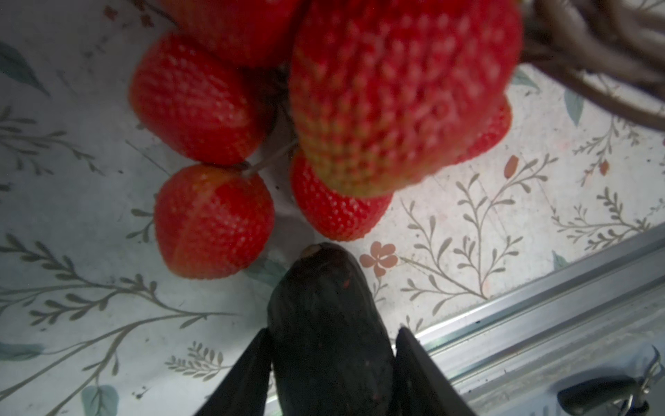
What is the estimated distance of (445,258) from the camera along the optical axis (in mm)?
126

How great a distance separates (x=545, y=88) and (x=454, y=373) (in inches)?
6.26

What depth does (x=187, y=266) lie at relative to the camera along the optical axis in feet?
0.222

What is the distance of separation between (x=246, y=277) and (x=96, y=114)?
0.262ft

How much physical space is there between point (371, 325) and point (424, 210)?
62 mm

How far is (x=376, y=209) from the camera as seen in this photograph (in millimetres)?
77

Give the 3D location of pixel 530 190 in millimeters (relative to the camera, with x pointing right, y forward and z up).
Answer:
(106, 125, 9)

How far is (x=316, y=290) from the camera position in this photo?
77 mm

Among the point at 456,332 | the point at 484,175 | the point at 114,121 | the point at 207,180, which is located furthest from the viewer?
the point at 456,332

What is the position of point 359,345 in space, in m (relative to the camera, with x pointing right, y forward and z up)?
(0.008, 0.073, -0.040)

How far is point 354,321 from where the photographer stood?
0.075 metres

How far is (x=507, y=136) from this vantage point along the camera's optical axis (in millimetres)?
115

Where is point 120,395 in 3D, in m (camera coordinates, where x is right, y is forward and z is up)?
(-0.101, 0.110, -0.083)

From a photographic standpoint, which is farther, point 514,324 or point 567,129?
point 514,324

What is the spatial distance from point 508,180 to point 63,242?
0.658ft

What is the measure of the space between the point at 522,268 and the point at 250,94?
6.50 inches

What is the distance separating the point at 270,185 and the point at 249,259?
0.034 metres

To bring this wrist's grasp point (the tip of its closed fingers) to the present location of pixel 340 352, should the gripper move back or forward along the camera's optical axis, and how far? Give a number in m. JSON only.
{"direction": "back", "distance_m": 0.022}

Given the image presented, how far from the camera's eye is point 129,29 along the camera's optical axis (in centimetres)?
7.9

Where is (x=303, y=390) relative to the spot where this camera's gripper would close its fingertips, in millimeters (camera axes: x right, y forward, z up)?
(-9, -18, -5)

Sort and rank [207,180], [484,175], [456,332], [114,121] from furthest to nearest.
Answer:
[456,332] → [484,175] → [114,121] → [207,180]

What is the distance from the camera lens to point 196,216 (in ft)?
0.201

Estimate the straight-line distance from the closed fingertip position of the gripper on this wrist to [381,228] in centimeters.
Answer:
5.3

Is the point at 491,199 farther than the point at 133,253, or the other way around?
the point at 491,199

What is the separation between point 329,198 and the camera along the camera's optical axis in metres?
0.071

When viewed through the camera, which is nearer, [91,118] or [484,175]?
[91,118]

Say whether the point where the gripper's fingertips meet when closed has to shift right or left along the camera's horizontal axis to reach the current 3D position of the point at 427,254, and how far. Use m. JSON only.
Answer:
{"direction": "right", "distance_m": 0.051}
